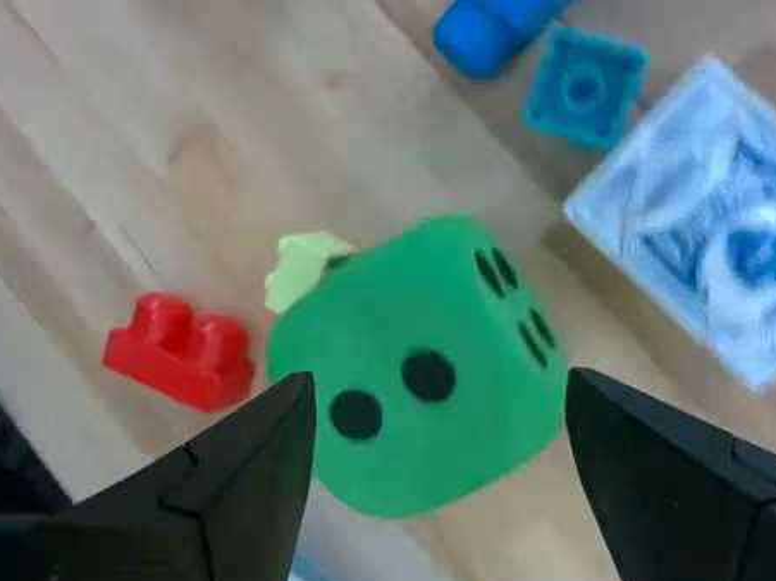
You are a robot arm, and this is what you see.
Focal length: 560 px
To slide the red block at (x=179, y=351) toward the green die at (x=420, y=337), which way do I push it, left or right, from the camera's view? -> right
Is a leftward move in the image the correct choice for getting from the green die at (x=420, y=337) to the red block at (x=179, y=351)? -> yes
